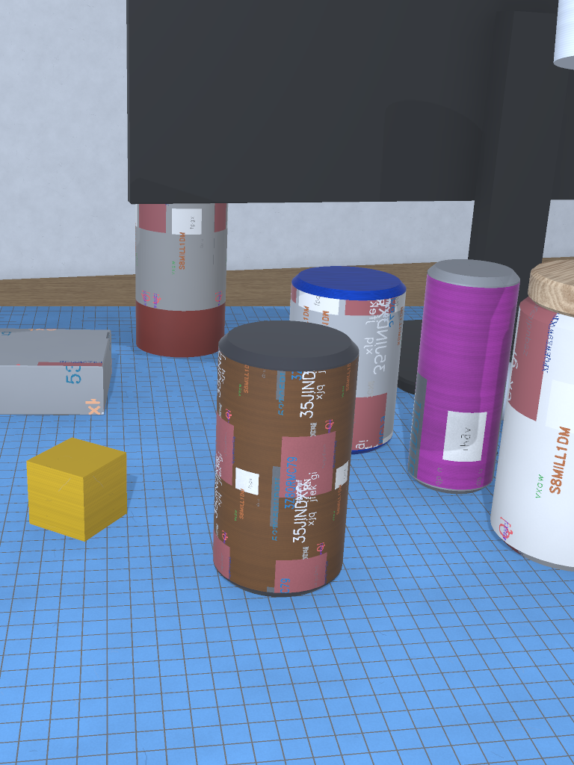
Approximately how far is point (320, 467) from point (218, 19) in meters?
0.37

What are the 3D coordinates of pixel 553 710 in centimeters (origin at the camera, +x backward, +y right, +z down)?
(-39.1, 10.9, 13.5)

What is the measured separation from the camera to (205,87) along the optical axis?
671 millimetres

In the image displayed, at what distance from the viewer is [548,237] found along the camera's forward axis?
15.079 ft

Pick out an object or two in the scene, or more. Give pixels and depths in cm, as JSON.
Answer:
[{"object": "can", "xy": [282, 455], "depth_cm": 43.0}]

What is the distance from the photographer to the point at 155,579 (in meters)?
0.47

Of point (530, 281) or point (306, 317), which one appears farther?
point (306, 317)

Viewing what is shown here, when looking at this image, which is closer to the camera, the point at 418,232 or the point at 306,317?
the point at 306,317

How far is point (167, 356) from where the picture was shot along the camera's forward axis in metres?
0.79

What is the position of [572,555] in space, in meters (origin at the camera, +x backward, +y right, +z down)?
(-0.486, 0.146, 0.088)

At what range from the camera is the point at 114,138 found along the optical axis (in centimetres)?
370.7

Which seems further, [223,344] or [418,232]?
[418,232]

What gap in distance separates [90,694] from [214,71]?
1.467 ft

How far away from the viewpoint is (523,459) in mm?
489

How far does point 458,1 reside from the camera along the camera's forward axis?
71.2 cm

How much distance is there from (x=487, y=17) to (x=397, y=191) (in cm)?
14.6

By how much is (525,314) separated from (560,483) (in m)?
0.09

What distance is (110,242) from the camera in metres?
3.84
